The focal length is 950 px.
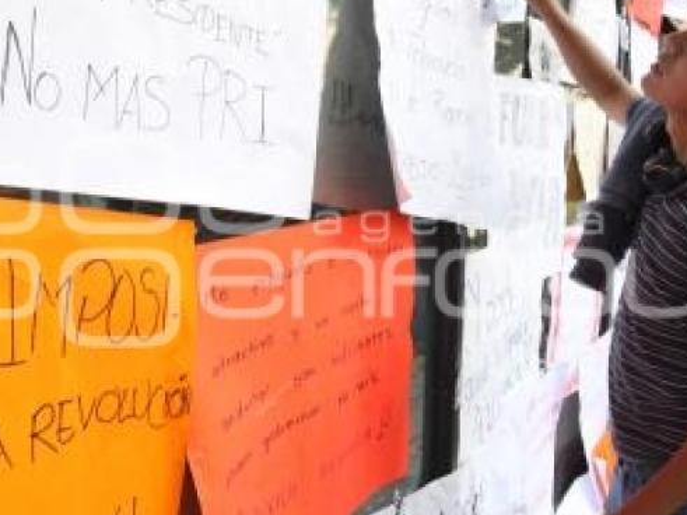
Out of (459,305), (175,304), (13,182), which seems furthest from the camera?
(459,305)

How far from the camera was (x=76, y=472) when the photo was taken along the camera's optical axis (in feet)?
2.80

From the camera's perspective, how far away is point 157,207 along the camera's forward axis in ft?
3.07

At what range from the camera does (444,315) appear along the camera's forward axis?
5.47ft

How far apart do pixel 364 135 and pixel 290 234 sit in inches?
10.5

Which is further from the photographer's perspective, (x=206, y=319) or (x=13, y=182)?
(x=206, y=319)

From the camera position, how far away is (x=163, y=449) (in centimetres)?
96

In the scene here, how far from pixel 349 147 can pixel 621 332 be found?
0.71m

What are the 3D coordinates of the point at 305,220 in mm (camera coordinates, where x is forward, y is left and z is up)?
(1190, 47, 46)

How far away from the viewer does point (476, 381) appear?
1.75m

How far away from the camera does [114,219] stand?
0.87m

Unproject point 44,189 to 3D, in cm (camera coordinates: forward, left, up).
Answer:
(80, 25, 6)

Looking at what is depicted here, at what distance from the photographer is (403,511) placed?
1.53 metres

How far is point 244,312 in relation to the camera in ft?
3.51

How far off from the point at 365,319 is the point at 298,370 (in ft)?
0.65

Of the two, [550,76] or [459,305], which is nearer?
[459,305]

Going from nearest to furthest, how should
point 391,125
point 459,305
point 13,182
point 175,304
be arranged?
1. point 13,182
2. point 175,304
3. point 391,125
4. point 459,305

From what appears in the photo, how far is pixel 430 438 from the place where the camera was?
169cm

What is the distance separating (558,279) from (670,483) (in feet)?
2.61

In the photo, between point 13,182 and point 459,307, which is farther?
point 459,307

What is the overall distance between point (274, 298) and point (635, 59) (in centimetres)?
182

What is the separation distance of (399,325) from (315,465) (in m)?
0.30

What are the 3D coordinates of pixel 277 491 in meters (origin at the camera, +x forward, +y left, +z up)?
(1.17, 0.08, -0.29)
